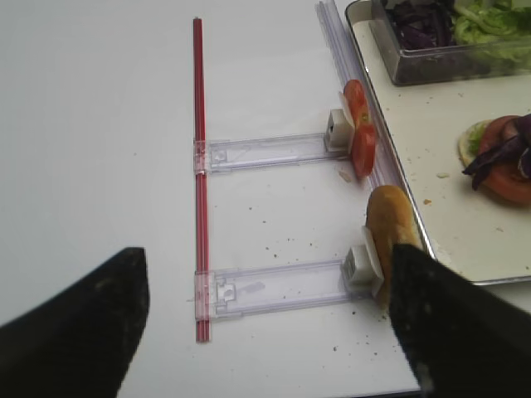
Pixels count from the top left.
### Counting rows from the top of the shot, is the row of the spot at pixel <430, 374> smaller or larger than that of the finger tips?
The row number is larger for the spot at pixel <430, 374>.

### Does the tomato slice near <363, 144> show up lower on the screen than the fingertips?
No.

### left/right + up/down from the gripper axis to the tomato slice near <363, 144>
Shift 85 mm to the right and 29 mm down.

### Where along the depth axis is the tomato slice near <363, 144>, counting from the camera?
350 mm or so.

